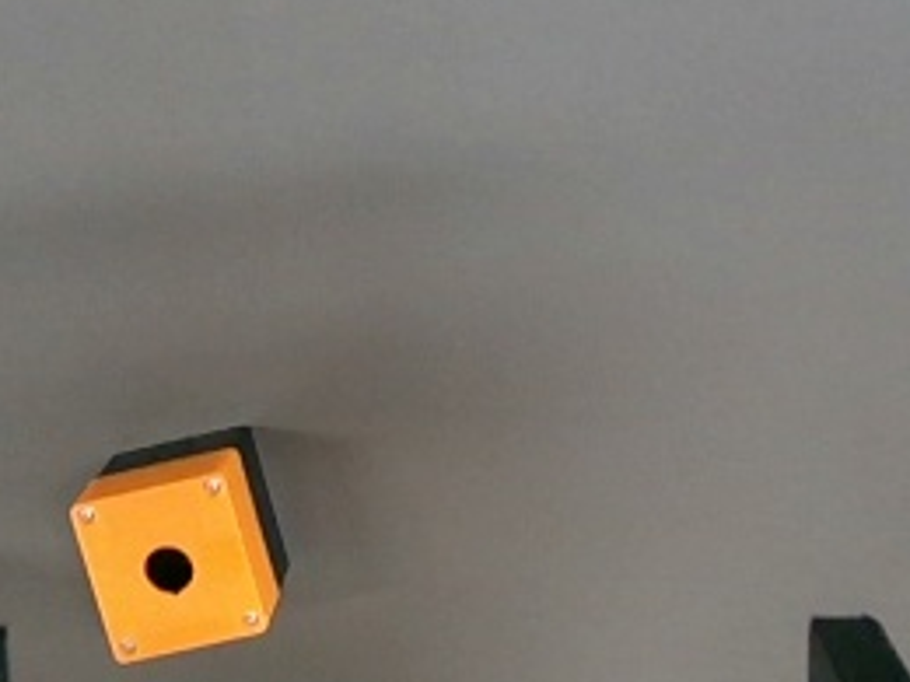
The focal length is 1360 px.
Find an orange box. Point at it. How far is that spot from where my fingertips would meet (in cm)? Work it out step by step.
Where the fingertips would meet: pixel (412, 645), depth ≈ 16.4 cm
Orange box: pixel (180, 533), depth ≈ 60.3 cm
Ahead = object depth - fingertip depth = 60.3 - 16.4 = 43.9 cm
Right of the fingertips ≈ -13.3 cm
Down from the fingertips ≈ 11.0 cm
Straight-line distance = sqrt(ahead^2 + right^2 + down^2) = sqrt(43.9^2 + (-13.3)^2 + 11.0^2) = 47.2 cm
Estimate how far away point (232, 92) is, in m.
0.635
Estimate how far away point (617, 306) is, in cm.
64.8
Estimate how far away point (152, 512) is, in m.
0.602
